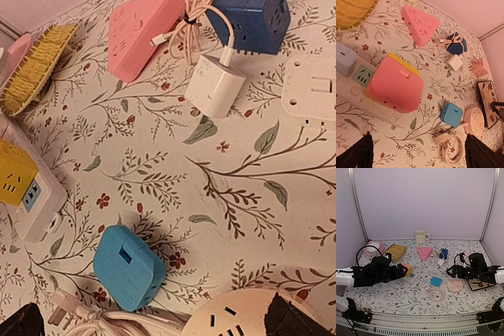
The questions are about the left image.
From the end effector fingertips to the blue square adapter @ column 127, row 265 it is 0.115 metres.
